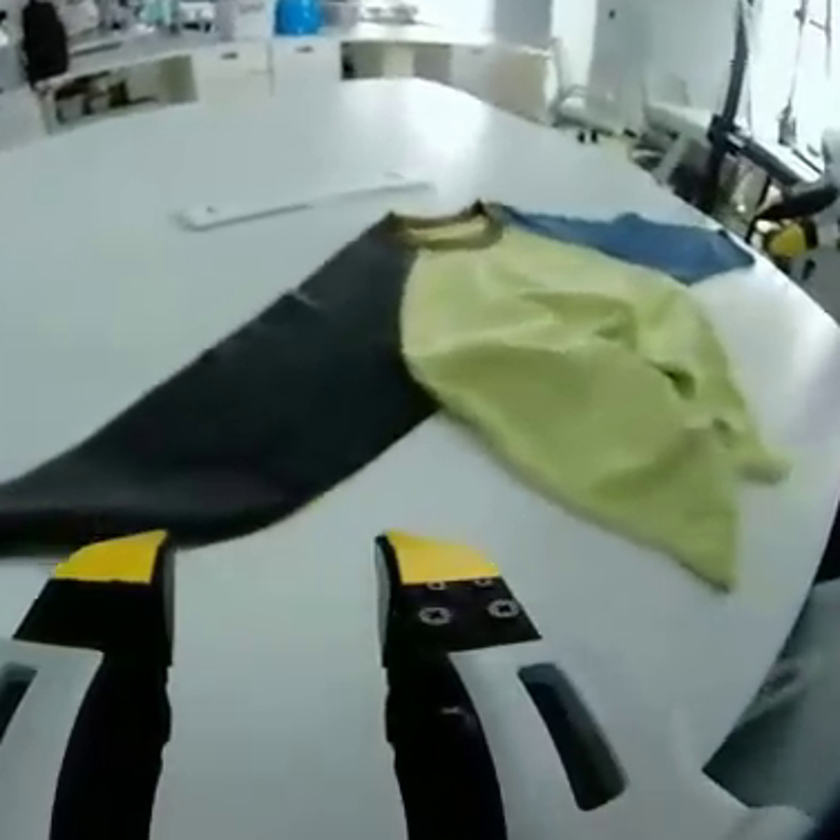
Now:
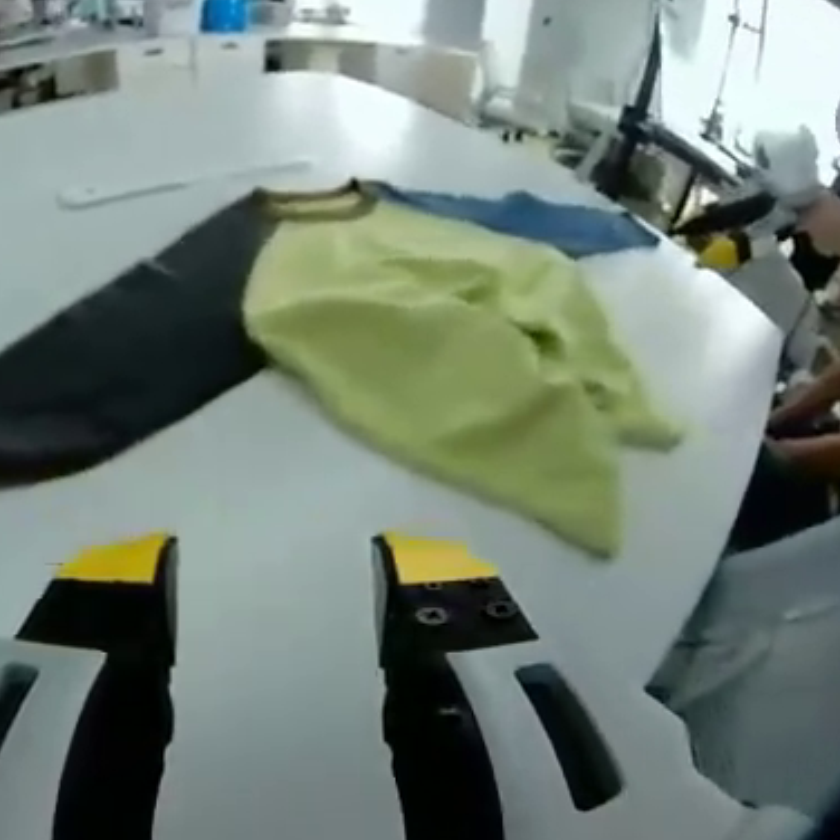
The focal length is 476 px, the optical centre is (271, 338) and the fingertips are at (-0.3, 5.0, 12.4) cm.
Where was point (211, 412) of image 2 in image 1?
[385, 461]
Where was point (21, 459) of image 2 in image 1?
[178, 518]
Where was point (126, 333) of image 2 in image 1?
[280, 373]
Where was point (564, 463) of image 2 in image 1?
[699, 504]
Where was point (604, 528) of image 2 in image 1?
[725, 563]
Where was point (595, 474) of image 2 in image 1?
[722, 512]
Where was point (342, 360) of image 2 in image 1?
[504, 404]
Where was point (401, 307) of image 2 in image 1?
[553, 350]
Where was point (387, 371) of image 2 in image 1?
[545, 415]
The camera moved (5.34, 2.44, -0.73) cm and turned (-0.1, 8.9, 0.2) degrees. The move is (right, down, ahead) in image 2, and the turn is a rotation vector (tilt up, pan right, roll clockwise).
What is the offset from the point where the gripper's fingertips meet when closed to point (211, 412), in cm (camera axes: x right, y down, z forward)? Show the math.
In image 1: (385, 461)
Lens distortion: small
Without the rotation = (385, 461) rotated by (0.1, -8.9, -0.2) degrees = (309, 457)
Shift in x = 309 − 211 = 98 px
Pixels from centre = 309 − 271 = 38 px
Depth = (focal length × move right − pixels from centre × move ahead) / shift = (476 × 5.34 − 38 × (-0.73)) / 98 = (2541.84 − (-27.74)) / 98 = 2569.58 / 98 = 26.2 cm
Right of the camera = (x − centre x) × depth / focal length = (211 − 271) × 26.2 / 476 = -3.3 cm
Down from the camera = (y − centre y) × depth / focal length = (412 − 338) × 26.2 / 476 = 4.1 cm
Offset = (right, down, depth) − fingertips = (-3.3, 4.1, 26.2) − (-0.3, 5.0, 12.4) = (-3.0, -0.9, 13.8) cm
If I closed now, would that point be between the fingertips? no
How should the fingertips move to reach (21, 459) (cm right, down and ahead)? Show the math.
In image 1: (178, 518)
Lens distortion: too large to triangulate
Depth ≈ 21.1 cm
Right of the camera ≈ -12.6 cm
Down from the camera ≈ 6.1 cm
Offset = (right, down, depth) − fingertips = (-12.6, 6.1, 21.1) − (-0.3, 5.0, 12.4) = (-12.3, 1.1, 8.7) cm
If I closed now, would that point be between the fingertips? no
